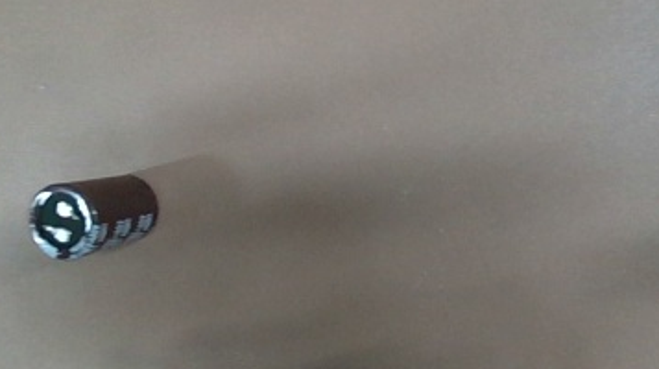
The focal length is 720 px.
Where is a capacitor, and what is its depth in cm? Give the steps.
Location: (80, 218)
Endpoints: (32, 225), (157, 209)
Size in pixels = √((157 - 32)² + (225 - 209)²) = 126 px
Physical size ≈ 5.0 cm
Distance = focal length × physical size / size in pixels = 720 × 5.0 / 126 = 28.6 cm
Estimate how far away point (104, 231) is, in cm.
27.8
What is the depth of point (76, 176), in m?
0.33
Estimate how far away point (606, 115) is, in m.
0.28
